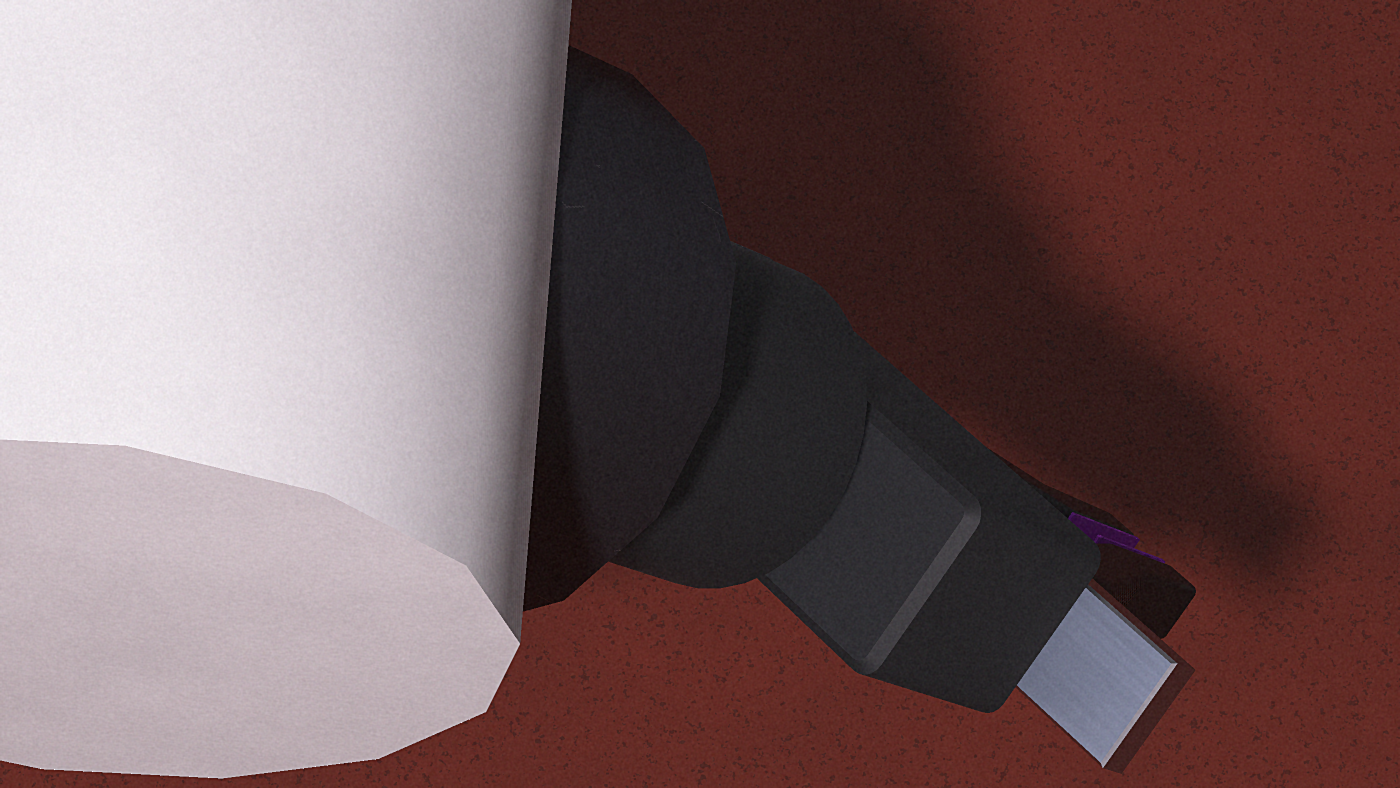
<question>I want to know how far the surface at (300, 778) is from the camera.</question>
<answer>90.6 centimetres</answer>
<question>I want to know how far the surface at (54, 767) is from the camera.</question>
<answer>56.4 centimetres</answer>
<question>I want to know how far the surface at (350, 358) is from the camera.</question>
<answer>49.0 centimetres</answer>
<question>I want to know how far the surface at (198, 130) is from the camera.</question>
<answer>49.2 centimetres</answer>
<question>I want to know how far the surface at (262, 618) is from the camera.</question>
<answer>51.5 centimetres</answer>
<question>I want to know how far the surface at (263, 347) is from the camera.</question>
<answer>48.5 centimetres</answer>
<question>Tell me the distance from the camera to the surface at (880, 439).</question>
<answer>62.3 centimetres</answer>
